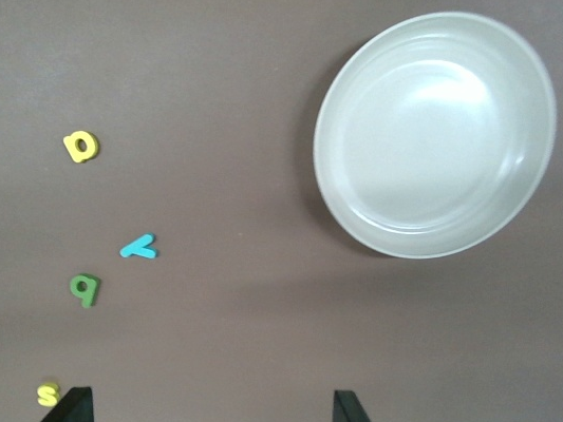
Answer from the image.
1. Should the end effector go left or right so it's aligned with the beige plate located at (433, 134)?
right
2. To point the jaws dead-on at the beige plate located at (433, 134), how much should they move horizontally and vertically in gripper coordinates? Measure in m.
right: 0.178, up: 0.138
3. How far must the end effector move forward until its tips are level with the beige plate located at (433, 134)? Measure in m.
0.205
